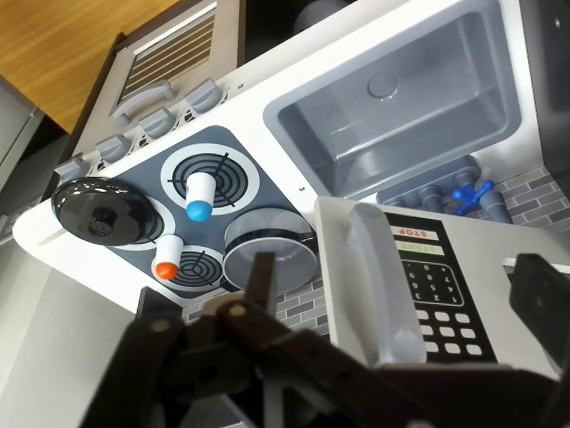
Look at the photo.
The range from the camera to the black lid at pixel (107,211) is 0.56 meters.
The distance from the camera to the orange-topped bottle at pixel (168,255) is 0.59 meters.
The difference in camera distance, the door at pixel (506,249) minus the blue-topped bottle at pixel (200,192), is -0.22 meters.
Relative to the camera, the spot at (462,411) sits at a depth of 0.08 meters.
